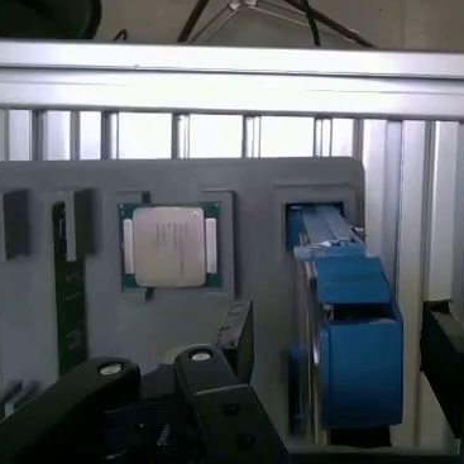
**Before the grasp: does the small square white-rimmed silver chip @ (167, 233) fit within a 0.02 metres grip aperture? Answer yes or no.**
no

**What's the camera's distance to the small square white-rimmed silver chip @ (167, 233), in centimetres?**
Looks like 25.8 centimetres.

